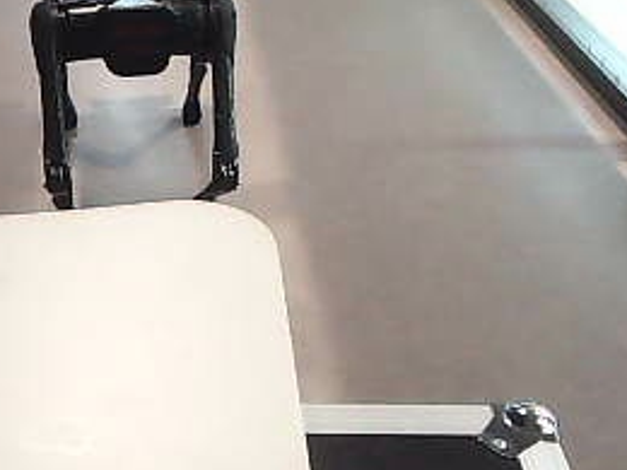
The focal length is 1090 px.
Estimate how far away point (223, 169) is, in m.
1.649
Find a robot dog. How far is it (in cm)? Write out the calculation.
Location: (124, 3)
Edges: (37, 60), (232, 47)
Apparent size = √((232 - 37)² + (60 - 47)²) = 195 px
Real size ≈ 29.1 cm
Distance from the camera = focal length · real size / apparent size = 1090 · 29.1 / 195 = 162.7 cm
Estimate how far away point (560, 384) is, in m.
1.512
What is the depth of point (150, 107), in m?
2.334
